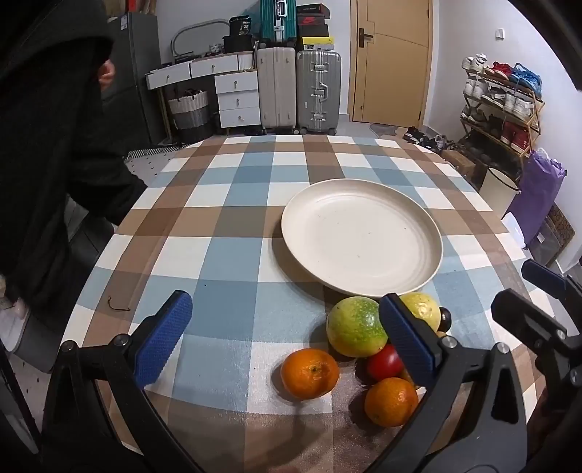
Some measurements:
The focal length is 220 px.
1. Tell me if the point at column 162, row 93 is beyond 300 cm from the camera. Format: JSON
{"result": false}
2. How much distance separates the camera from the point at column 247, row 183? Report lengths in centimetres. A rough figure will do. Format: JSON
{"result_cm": 40}
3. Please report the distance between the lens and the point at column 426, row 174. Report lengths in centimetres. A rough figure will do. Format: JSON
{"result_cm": 44}
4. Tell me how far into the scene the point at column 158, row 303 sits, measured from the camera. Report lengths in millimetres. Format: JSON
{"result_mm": 220}
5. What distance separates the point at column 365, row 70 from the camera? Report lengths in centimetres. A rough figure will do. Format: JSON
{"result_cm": 193}
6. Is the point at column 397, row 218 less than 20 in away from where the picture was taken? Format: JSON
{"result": true}
